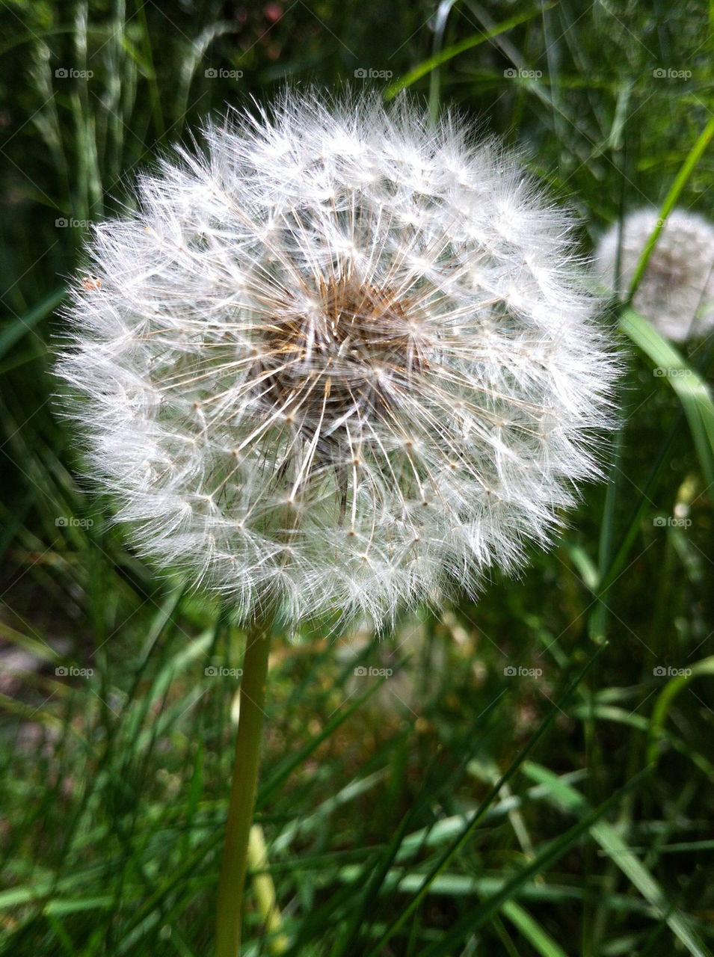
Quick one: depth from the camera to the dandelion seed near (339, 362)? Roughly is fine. About 91 mm.
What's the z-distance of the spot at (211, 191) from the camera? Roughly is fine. About 101 mm.
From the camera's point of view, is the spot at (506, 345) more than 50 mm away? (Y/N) Y.
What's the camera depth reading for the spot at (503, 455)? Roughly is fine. About 96 mm.
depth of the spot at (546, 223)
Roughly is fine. About 105 mm.
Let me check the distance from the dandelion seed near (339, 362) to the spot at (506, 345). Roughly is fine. About 17 mm.
